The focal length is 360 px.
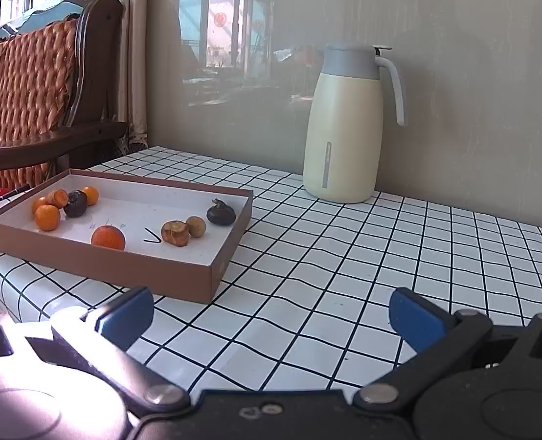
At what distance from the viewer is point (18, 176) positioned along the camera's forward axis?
0.841 metres

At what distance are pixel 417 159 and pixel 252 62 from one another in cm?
40.8

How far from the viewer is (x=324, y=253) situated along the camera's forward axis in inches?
18.50

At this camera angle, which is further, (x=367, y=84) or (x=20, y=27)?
(x=20, y=27)

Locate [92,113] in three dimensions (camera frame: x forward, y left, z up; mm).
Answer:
(815, 451, 264)

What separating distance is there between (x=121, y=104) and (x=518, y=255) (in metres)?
0.958

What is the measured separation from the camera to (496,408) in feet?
0.158

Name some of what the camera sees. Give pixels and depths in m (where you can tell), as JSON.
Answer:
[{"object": "shallow brown cardboard tray", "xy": [203, 280], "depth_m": 0.349}, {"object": "woven cushion", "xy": [7, 87], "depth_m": 0.890}, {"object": "single orange", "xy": [108, 237]}, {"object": "cream thermos jug", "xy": [345, 123], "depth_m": 0.572}]

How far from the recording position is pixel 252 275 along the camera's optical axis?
41.7 cm

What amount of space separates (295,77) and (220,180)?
26.7 cm

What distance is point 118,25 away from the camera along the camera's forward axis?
31.09 inches

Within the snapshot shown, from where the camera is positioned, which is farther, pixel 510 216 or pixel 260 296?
pixel 510 216

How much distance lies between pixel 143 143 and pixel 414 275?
778mm

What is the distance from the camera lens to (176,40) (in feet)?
2.678

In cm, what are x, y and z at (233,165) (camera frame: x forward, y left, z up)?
(79.3, 8.3, 11.9)

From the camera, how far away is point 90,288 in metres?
0.363

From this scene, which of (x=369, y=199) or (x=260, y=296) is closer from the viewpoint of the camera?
(x=260, y=296)

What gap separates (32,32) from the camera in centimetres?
82.1
